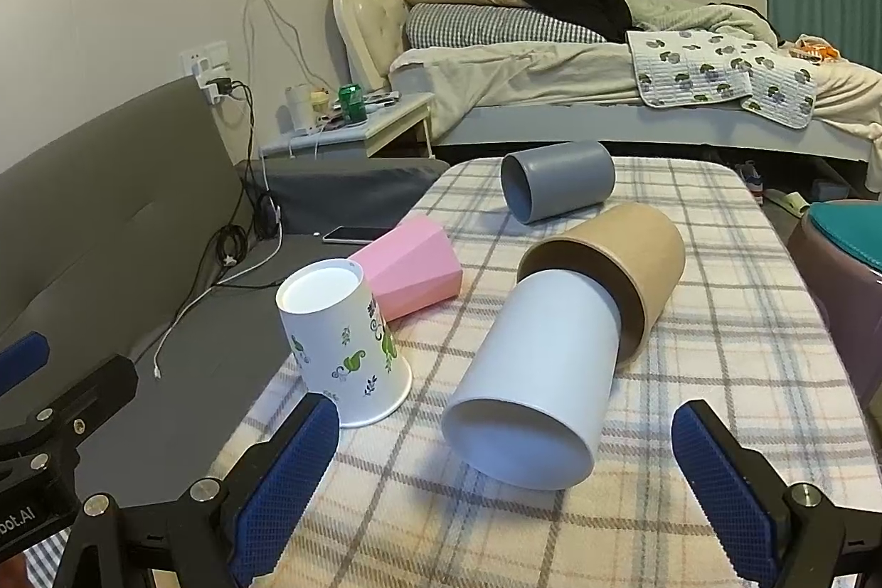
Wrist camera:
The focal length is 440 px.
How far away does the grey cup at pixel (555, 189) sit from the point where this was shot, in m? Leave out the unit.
0.406
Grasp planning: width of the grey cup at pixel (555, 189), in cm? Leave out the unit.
6.9
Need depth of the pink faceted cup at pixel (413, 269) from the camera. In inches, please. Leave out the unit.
12.0
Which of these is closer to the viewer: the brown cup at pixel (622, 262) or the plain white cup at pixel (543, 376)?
plain white cup
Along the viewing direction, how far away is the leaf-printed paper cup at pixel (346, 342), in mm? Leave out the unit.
220
